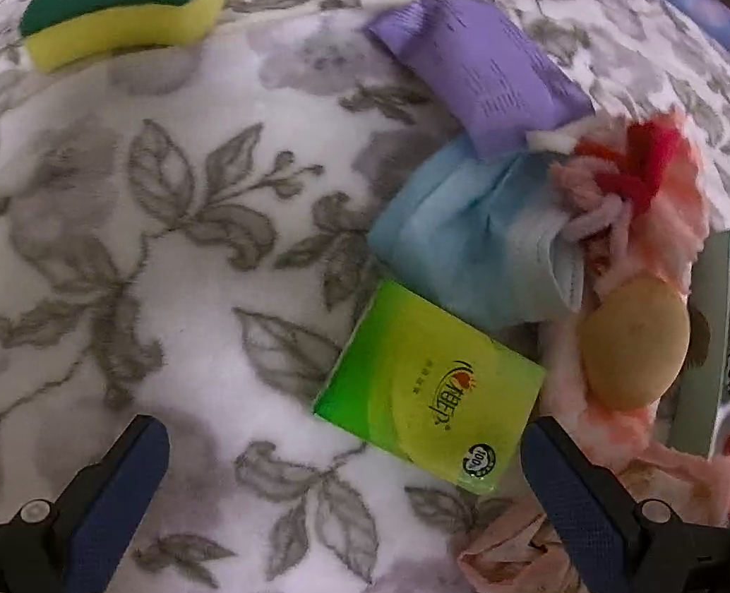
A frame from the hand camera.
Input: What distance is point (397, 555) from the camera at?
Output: 14 centimetres from the camera.
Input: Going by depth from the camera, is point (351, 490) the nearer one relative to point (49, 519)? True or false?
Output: false
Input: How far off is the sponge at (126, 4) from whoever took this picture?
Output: 13 centimetres.
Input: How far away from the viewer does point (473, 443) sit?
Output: Its depth is about 12 centimetres.
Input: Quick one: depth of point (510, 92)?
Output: About 14 centimetres.
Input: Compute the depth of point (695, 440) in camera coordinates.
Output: 14 centimetres or so.
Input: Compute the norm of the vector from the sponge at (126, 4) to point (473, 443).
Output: Best guess: 21 centimetres.
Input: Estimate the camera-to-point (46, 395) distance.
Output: It's about 13 centimetres away.
